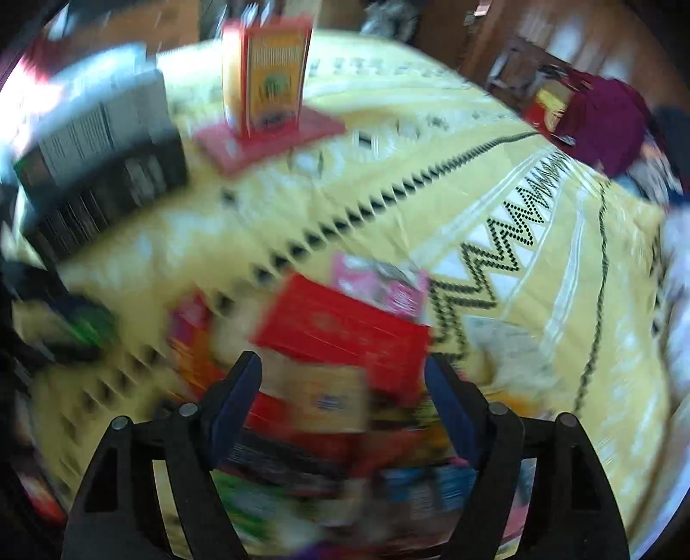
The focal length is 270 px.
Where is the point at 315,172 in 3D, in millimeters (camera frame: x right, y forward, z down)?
(-32, 273, -127)

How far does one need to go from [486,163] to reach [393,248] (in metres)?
0.295

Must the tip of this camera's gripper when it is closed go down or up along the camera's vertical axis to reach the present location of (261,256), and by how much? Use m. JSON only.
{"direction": "up", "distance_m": 0.061}

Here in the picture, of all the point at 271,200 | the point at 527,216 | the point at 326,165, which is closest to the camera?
the point at 271,200

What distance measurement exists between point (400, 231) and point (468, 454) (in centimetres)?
22.9

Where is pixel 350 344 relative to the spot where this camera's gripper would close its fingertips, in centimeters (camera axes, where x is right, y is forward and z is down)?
(0.3, 3.6, 0.0)

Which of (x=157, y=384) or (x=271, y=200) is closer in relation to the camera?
(x=157, y=384)

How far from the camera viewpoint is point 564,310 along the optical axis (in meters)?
0.251

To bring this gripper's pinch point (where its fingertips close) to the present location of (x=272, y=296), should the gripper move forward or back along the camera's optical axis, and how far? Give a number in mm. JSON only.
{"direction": "forward", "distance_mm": 62}

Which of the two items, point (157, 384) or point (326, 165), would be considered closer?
point (157, 384)

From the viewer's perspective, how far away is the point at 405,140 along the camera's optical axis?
1.130 ft

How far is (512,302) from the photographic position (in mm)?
245

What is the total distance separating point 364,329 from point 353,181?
0.592 feet

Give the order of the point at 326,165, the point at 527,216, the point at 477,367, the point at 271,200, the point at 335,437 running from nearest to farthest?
1. the point at 335,437
2. the point at 477,367
3. the point at 271,200
4. the point at 326,165
5. the point at 527,216

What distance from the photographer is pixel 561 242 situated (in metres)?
0.318

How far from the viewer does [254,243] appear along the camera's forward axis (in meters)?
0.217

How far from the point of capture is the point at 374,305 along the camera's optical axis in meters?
0.199

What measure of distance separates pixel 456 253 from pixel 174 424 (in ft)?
0.910

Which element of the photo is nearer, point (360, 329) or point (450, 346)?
point (360, 329)

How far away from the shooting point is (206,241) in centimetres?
20.7

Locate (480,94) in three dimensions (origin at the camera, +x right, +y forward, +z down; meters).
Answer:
(0.489, 0.667, -0.686)

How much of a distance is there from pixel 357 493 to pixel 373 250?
20.1 cm

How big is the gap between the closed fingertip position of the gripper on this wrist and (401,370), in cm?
5.3

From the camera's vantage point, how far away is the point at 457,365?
0.658ft

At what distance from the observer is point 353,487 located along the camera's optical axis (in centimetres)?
12.6

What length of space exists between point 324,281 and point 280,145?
17.7 centimetres

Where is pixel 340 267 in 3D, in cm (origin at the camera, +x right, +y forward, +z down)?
(-0.3, 21.9, -1.6)
